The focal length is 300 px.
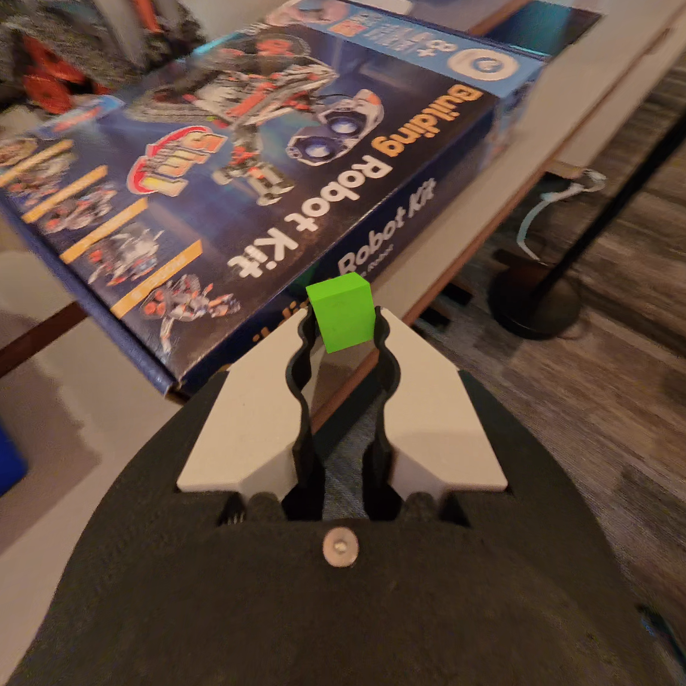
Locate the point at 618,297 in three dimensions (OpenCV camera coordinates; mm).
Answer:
(1299, -214, 1416)

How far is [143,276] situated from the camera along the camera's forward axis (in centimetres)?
13.6

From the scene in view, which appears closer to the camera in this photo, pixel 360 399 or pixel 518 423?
pixel 518 423

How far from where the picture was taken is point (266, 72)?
8.43 inches

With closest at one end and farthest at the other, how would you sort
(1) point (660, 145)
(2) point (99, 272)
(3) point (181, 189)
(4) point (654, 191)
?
(2) point (99, 272) < (3) point (181, 189) < (1) point (660, 145) < (4) point (654, 191)

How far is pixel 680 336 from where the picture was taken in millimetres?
1316

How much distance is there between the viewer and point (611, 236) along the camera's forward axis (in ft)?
5.23

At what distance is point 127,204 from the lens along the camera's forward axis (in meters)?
0.16

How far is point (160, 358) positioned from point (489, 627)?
4.86 inches

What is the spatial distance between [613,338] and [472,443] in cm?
170.9

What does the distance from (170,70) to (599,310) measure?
1758mm

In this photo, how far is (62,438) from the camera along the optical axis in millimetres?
165

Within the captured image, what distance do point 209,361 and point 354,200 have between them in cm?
10.5

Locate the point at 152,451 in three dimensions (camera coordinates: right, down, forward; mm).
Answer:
(-43, 25, 69)

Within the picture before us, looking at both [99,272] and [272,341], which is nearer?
[272,341]

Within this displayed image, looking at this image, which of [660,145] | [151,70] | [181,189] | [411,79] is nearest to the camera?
[181,189]

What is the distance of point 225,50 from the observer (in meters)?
0.23

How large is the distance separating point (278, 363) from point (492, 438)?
6.3 cm

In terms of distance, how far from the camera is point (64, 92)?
0.937 ft

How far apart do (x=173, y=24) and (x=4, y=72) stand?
15.3 centimetres

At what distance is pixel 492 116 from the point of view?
19.5 centimetres

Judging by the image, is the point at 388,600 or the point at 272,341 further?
the point at 272,341

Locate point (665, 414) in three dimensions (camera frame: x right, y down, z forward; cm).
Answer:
(125.2, 27.8, 116.8)
